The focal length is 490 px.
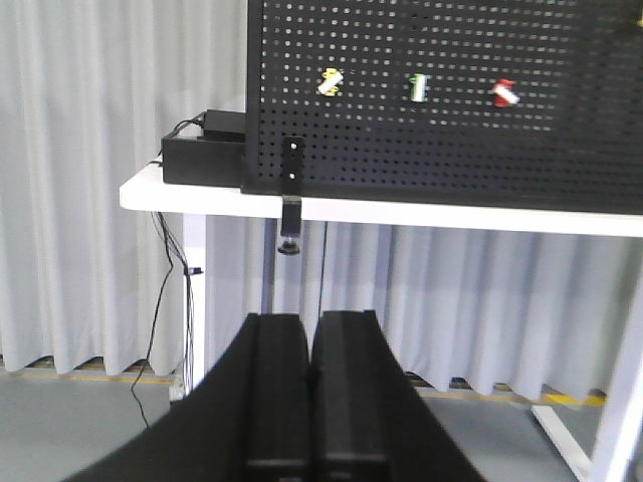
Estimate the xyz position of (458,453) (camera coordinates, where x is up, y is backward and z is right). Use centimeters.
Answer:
(-3.2, -6.9, 2.0)

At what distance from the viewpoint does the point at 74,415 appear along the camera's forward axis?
56.71 inches

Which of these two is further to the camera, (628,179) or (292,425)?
(628,179)

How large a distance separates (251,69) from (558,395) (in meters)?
1.60

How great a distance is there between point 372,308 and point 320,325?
147.5 cm

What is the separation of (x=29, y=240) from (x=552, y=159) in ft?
4.74

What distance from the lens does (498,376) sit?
165.2 centimetres

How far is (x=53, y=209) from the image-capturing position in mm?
1443

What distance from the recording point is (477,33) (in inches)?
27.24

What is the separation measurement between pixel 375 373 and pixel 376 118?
2.157 ft

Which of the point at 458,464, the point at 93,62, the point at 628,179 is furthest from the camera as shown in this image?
the point at 93,62

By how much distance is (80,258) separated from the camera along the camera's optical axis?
1.51 meters

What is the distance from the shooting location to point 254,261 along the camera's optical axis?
4.856ft

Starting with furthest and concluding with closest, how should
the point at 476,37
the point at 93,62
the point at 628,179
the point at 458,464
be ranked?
the point at 93,62 > the point at 628,179 > the point at 476,37 > the point at 458,464

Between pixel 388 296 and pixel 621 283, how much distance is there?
717mm

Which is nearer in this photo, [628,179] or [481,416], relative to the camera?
[628,179]

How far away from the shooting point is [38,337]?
1615mm

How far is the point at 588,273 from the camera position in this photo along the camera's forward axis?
60.79 inches

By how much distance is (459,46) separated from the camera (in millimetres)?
696

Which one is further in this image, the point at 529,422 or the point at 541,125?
the point at 529,422

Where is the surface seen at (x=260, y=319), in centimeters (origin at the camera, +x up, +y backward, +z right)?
(-2.2, -11.0, -1.1)

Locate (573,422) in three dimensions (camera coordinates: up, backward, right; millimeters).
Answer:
(-651, -1593, 842)

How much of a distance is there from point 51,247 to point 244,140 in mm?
1016
